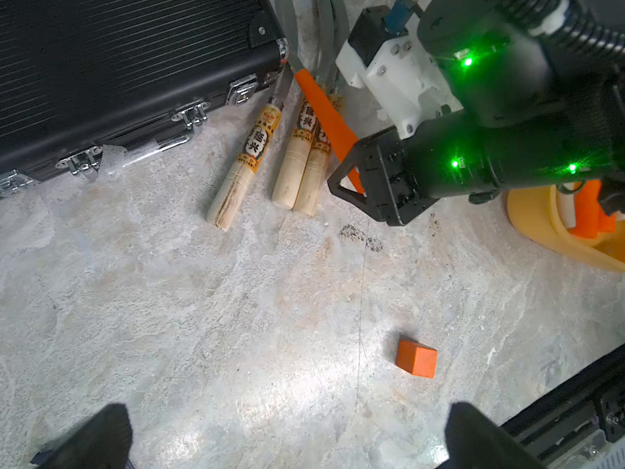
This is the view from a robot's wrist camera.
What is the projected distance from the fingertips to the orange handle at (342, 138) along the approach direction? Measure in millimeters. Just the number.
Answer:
256
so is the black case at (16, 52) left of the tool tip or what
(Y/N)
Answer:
Y.
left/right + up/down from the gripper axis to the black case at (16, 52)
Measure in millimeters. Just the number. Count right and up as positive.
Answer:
[-189, 91]
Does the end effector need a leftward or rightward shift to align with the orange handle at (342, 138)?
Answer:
right
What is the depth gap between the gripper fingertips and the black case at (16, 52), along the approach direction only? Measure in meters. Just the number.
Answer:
0.192
